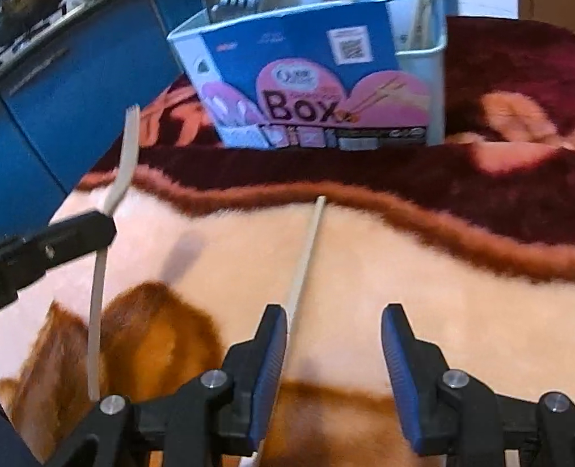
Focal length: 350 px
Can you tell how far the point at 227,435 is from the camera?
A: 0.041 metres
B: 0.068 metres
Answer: B
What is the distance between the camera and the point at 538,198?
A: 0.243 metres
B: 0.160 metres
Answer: B
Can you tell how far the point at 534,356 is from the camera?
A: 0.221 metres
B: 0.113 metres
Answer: B
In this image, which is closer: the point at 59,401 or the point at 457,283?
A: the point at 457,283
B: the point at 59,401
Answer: A
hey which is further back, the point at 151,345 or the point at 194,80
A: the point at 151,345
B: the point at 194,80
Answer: B
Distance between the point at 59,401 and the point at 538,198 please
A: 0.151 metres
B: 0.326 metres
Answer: B
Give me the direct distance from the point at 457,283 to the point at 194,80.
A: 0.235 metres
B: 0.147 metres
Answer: A
